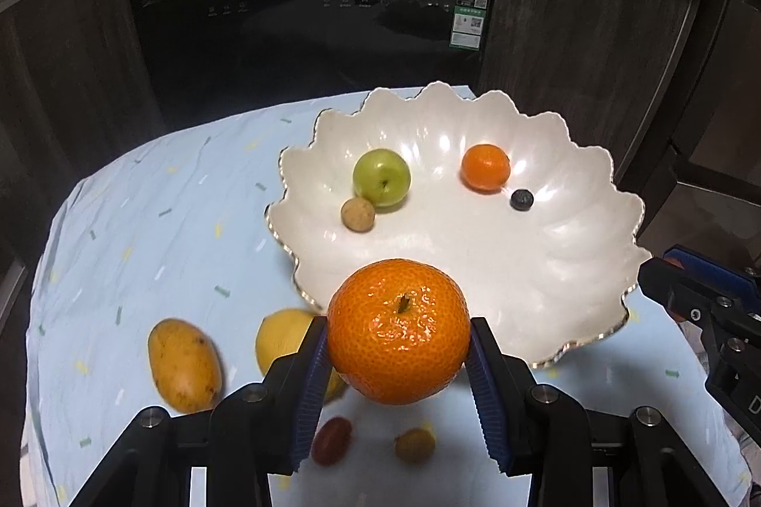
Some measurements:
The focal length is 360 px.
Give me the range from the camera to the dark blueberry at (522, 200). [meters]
approx. 0.309 meters
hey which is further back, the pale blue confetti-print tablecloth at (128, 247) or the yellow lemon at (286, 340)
the pale blue confetti-print tablecloth
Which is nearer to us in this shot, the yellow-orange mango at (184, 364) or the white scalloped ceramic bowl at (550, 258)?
the yellow-orange mango
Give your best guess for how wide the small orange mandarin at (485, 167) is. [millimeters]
approx. 46 millimeters
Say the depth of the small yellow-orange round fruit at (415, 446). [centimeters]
approx. 17.9 centimeters
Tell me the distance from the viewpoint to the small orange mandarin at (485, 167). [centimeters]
approx. 31.0 centimeters
